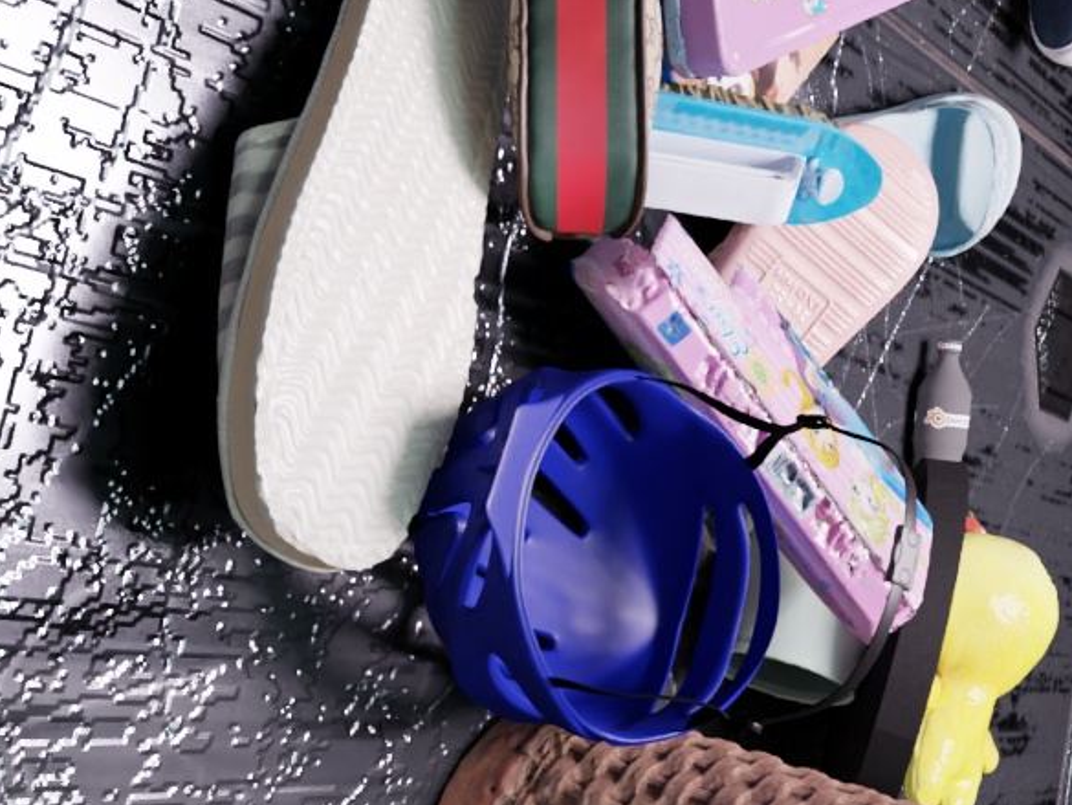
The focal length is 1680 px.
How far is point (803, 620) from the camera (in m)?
0.90
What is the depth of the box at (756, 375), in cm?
80.2
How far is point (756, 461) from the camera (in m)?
0.90
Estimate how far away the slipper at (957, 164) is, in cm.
103.3
